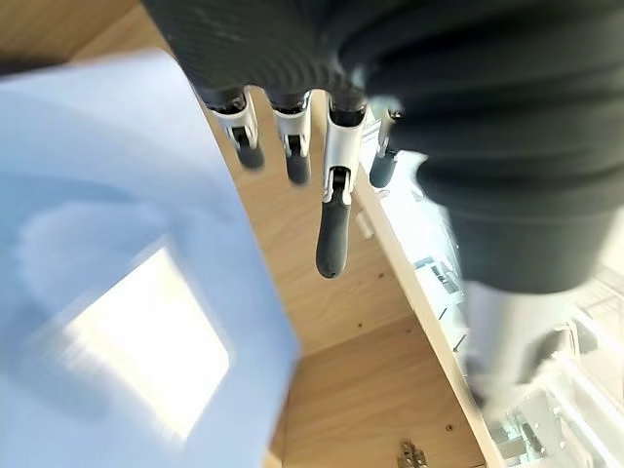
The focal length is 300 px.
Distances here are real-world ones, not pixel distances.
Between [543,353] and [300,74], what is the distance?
0.319 feet

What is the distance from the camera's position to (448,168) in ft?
0.210

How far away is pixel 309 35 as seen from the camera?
6.1 cm

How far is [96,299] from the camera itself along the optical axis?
0.500 feet

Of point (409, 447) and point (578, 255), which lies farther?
point (409, 447)

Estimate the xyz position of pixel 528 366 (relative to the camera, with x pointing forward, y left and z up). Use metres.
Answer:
(0.082, -0.056, -0.031)

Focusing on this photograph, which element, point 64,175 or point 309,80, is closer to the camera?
point 309,80

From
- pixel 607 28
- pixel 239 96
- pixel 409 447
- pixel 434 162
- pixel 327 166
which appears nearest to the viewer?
pixel 607 28

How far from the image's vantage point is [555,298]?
0.239 feet

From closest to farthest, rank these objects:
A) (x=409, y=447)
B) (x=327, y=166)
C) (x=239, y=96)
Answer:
(x=239, y=96) → (x=327, y=166) → (x=409, y=447)

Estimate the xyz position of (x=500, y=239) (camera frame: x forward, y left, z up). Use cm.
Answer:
(6.7, -3.9, 0.2)

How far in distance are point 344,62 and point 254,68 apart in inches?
1.01

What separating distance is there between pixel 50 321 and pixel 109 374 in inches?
1.52

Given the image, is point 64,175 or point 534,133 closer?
point 534,133

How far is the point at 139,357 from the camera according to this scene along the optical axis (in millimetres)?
170

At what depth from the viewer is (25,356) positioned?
0.394 ft

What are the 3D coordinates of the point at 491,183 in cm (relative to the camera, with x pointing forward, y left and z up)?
(6.0, -3.4, 1.3)

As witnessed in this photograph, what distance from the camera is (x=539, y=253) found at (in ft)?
0.216

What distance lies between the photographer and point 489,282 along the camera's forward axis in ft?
0.250

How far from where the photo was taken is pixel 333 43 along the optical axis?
0.060 metres

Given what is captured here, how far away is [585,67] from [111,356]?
7.79 inches
